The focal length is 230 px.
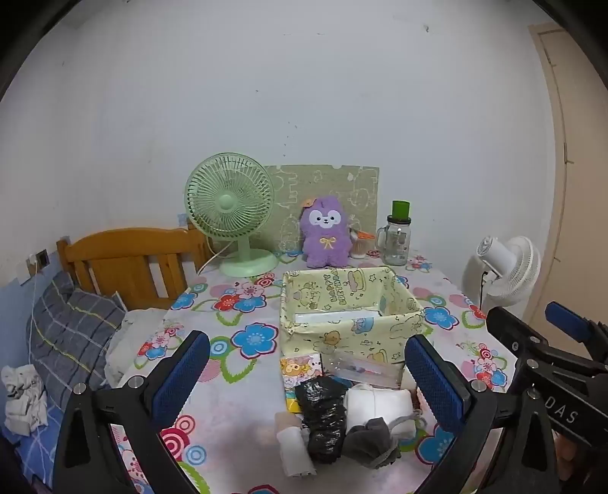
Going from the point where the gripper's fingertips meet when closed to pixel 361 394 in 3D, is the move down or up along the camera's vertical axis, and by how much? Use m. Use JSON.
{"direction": "down", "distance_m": 0.123}

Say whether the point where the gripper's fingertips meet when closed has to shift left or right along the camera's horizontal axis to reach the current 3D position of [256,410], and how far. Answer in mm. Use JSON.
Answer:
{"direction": "left", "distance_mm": 64}

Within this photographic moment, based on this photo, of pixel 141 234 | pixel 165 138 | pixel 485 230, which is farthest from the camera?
pixel 485 230

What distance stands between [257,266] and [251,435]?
46.7cm

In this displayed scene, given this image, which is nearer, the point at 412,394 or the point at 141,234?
the point at 412,394

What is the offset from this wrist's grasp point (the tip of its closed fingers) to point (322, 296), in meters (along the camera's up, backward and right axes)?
(-0.022, -0.296, 0.029)

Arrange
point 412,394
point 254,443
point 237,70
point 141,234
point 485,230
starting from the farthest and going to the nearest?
point 485,230 > point 141,234 > point 237,70 > point 412,394 > point 254,443

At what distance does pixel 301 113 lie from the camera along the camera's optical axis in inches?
23.93

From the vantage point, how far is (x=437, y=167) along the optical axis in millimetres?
676

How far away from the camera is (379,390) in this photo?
0.842 feet

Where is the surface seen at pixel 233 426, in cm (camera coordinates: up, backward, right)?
(-19.9, -22.9, -9.0)

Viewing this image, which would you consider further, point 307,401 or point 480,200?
point 480,200

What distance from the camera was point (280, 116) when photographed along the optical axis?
0.609 m

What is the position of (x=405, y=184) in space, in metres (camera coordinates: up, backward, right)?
(0.274, -0.702, 0.334)

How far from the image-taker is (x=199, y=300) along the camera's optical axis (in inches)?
19.68

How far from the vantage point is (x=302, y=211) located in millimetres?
735

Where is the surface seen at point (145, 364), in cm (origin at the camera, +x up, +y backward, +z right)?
(-16.9, -30.2, -27.3)

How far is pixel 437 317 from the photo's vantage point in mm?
418

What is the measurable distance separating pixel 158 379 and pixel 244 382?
268mm

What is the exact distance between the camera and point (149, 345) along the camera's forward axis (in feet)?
1.135

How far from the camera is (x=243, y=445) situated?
8.07 inches

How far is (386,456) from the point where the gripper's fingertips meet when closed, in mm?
172

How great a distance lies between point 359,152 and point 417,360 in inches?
27.74

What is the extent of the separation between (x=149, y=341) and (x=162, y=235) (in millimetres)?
481

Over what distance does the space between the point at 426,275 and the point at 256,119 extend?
684mm

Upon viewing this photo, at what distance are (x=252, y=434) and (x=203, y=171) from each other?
1.675 ft

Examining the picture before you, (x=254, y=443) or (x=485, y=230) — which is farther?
(x=485, y=230)
